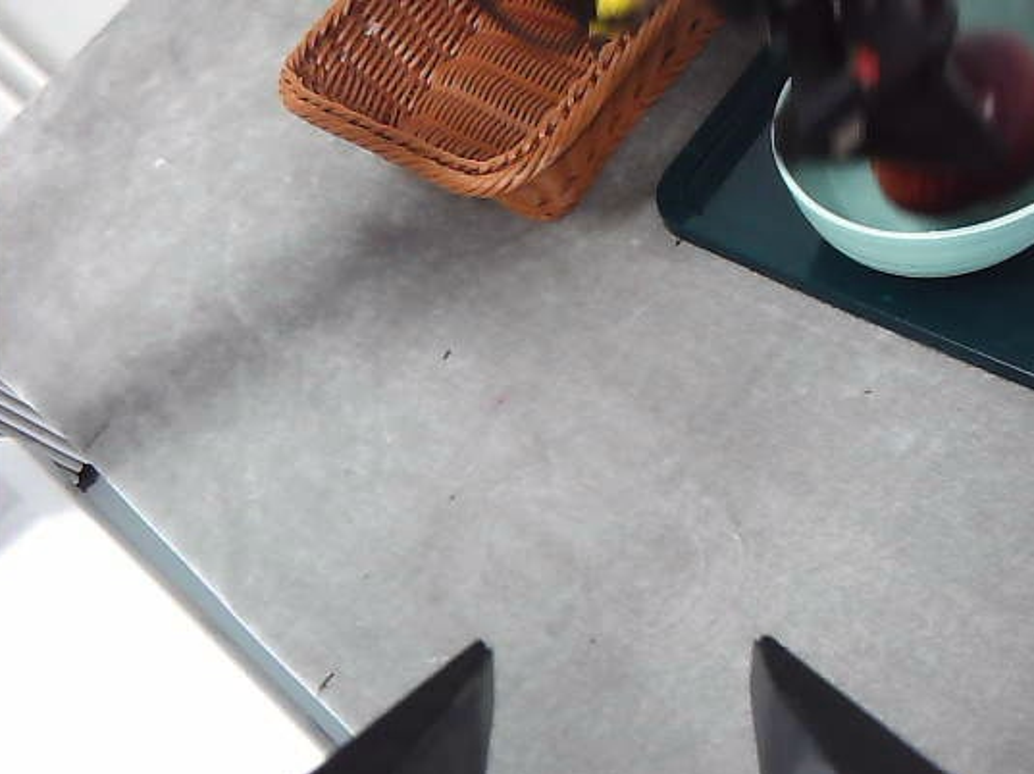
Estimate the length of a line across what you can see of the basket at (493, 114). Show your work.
Real span ≈ 17.8 cm
Opposite edges: (289, 109), (646, 109)
Span in the image = 646 - 289 = 357 px
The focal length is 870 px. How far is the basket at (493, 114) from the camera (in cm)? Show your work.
Distance = focal length * real span / span in the image = 870 * 17.8 / 357 = 43.4 cm
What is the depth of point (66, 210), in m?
0.575
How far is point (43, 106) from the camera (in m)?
0.647
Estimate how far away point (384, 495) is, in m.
0.392
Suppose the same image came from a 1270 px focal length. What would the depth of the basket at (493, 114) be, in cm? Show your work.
Distance = focal length * real span / span in the image = 1270 * 17.8 / 357 = 63.3 cm
